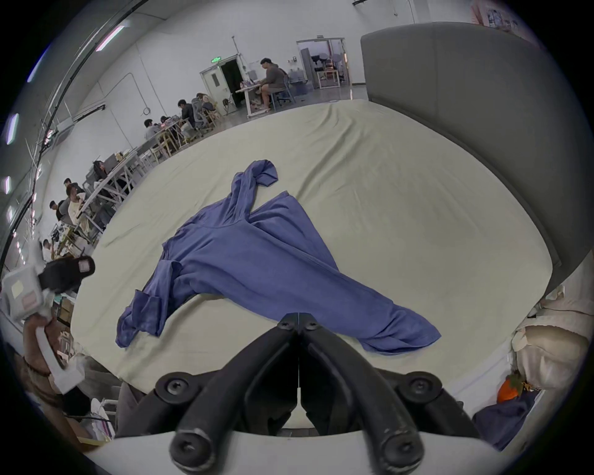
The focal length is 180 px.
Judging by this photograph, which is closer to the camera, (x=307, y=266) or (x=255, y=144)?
(x=307, y=266)

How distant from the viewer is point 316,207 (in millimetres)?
346

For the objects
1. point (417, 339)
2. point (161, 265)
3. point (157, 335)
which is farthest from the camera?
point (161, 265)

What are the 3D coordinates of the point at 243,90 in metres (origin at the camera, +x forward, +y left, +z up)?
(2.928, 1.201, 3.315)

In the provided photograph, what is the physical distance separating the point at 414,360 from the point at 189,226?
51.9 cm

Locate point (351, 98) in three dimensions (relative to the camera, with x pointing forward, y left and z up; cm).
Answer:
(321.2, -129.3, 331.3)

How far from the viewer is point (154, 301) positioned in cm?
25.6

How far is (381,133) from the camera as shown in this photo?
51.4cm

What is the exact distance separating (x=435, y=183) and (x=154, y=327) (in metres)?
0.674

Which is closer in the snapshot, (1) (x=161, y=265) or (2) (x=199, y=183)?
(1) (x=161, y=265)

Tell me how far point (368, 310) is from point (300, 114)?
3.431 ft

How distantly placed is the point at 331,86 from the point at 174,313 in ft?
24.523

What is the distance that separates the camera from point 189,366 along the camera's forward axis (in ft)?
0.645

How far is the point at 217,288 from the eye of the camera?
262 millimetres

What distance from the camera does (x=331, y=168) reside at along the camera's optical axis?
42.2cm

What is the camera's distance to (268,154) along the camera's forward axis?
56.2 cm

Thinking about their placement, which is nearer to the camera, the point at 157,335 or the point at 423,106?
the point at 157,335

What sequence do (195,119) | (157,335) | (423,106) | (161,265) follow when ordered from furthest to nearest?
(195,119) > (423,106) > (161,265) > (157,335)

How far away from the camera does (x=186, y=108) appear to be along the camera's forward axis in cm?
290.0

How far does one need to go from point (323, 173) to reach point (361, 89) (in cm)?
640.3

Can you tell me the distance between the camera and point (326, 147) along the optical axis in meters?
0.502

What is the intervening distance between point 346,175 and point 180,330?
1.561 ft

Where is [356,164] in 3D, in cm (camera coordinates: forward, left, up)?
(41.1, -15.3, 18.7)
